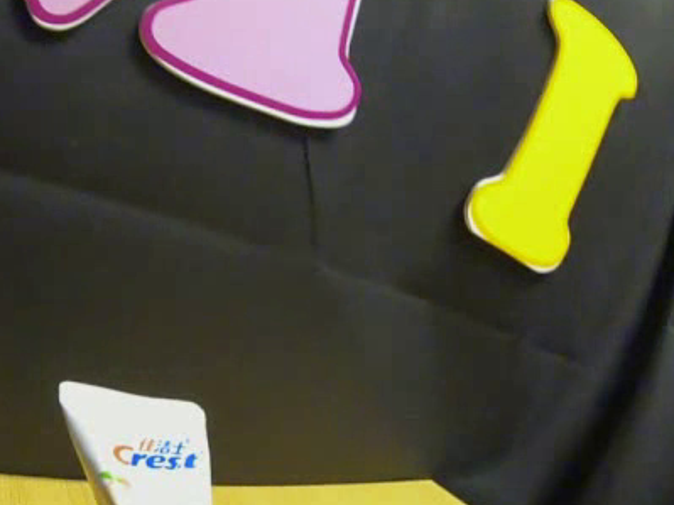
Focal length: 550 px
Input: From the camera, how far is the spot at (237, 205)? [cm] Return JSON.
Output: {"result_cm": 33.3}
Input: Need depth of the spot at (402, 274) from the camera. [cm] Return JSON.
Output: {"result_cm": 42.4}
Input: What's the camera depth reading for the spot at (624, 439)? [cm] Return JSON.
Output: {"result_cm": 64.1}
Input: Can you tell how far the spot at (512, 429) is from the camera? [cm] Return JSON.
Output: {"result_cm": 60.1}
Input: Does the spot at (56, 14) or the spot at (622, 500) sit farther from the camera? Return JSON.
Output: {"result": "spot at (622, 500)"}
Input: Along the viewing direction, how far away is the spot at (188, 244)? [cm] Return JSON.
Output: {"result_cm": 32.3}
